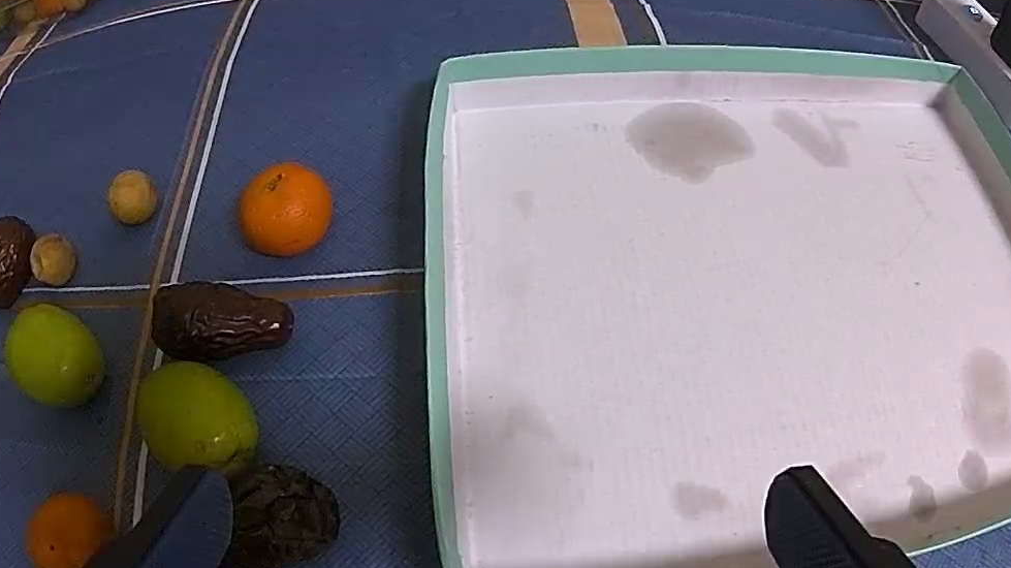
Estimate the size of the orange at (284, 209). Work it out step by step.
True size ≈ 3.7 cm
Endpoints: (284, 163), (284, 255)
Size in pixels = 255 - 163 = 92 px
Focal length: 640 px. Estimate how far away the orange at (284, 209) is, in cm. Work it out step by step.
Distance from the camera = focal length × true size / size in pixels = 640 × 3.7 / 92 = 25.7 cm
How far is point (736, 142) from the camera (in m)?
0.278
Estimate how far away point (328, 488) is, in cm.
18.8
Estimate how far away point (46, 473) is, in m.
0.204
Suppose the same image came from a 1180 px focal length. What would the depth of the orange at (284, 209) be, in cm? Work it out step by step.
Distance from the camera = focal length × true size / size in pixels = 1180 × 3.7 / 92 = 47.5 cm
